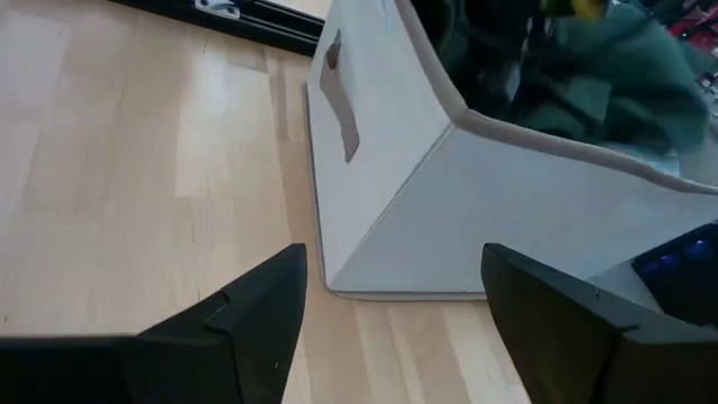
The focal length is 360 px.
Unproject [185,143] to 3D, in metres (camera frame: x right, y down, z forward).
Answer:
(-0.165, -0.055, 0.347)

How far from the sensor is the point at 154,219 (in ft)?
0.954

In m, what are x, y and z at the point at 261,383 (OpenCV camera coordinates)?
(-0.019, 0.036, 0.071)

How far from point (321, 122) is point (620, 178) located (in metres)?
0.266

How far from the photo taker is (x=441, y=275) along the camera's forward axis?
0.333m

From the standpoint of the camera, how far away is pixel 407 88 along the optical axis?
0.709 feet

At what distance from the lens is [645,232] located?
32.4 centimetres

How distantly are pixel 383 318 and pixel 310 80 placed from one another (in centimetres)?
29.2

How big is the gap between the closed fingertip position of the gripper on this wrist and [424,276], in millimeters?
231

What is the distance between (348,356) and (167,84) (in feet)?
1.070

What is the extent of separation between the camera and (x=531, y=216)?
264 millimetres

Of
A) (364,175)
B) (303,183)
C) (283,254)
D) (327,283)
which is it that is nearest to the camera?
(283,254)

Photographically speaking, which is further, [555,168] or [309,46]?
[309,46]

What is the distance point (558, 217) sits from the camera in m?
0.272

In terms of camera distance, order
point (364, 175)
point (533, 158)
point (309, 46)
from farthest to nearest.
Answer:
point (309, 46) → point (364, 175) → point (533, 158)

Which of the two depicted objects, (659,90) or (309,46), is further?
(309,46)

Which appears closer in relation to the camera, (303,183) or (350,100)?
(350,100)

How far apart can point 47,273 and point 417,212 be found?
24.8 cm

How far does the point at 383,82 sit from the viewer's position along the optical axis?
0.247m

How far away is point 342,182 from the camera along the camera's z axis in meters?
0.304

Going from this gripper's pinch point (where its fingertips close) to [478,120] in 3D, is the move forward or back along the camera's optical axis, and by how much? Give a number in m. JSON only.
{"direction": "forward", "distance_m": 0.070}

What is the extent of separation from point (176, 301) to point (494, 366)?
0.299 m

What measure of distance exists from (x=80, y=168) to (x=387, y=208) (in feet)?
0.817

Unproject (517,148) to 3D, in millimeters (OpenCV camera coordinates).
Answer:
(87, -28, 197)

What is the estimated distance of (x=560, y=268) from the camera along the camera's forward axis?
1.220ft

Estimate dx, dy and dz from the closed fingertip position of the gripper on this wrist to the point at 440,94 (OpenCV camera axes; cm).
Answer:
(3.1, -7.2, 7.6)

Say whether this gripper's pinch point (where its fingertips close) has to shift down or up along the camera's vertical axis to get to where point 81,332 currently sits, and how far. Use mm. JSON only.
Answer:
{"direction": "down", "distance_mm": 65}
